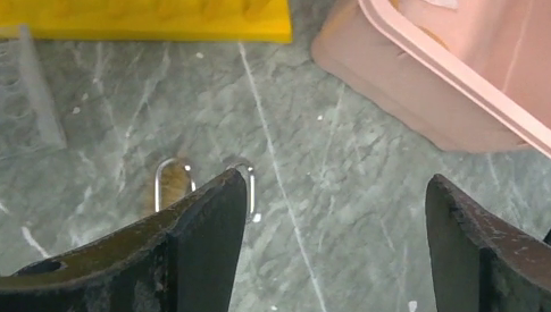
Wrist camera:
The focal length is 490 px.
the spot at pixel x=487, y=300 range from camera: 0.08 metres.
the spot at pixel x=165, y=268 depth value: 0.09 metres.
the spot at pixel x=341, y=27 camera distance: 0.34 metres.
range to the spot at pixel x=378, y=242: 0.42 metres.
